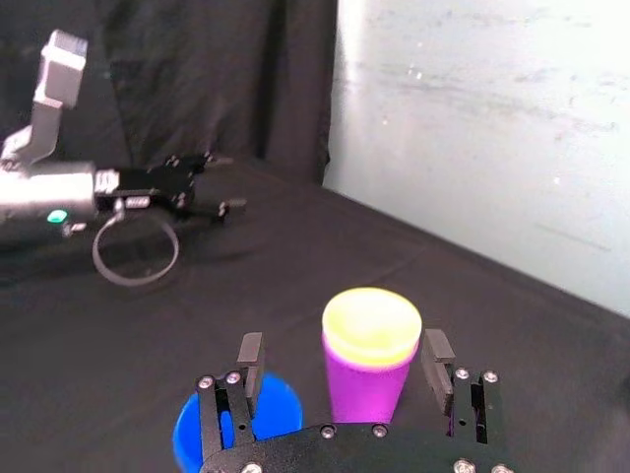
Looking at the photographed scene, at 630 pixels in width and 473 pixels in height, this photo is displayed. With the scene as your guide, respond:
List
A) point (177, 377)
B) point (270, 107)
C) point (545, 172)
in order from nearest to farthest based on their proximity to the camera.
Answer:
point (177, 377)
point (545, 172)
point (270, 107)

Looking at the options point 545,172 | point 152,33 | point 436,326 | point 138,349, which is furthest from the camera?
point 152,33

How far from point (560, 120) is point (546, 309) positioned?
14.86 inches

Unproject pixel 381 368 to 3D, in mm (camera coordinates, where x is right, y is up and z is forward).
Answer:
(37, -74, 229)

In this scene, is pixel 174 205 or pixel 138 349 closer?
pixel 138 349

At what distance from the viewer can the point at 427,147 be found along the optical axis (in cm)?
85.1

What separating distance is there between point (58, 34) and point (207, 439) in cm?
32.9

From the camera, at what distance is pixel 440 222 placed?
2.899 ft

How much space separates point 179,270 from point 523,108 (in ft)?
2.039

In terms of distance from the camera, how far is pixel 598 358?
35.3 centimetres

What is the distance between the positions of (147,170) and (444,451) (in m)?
0.403

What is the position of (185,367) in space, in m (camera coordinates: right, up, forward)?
(-0.116, -0.108, 0.335)

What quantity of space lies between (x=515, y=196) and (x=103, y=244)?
69.5 centimetres

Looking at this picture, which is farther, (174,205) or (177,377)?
(174,205)

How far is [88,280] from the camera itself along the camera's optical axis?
446 mm

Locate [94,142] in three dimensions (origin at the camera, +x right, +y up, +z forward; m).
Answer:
(-0.433, 0.193, 0.741)

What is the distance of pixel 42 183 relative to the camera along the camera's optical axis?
359 mm

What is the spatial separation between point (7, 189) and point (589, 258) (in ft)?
2.644

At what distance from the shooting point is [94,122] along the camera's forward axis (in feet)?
2.387

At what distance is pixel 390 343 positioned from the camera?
0.763 ft

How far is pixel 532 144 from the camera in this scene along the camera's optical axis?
0.674 metres

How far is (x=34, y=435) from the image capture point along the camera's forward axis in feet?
0.902

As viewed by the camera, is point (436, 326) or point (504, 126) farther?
point (504, 126)
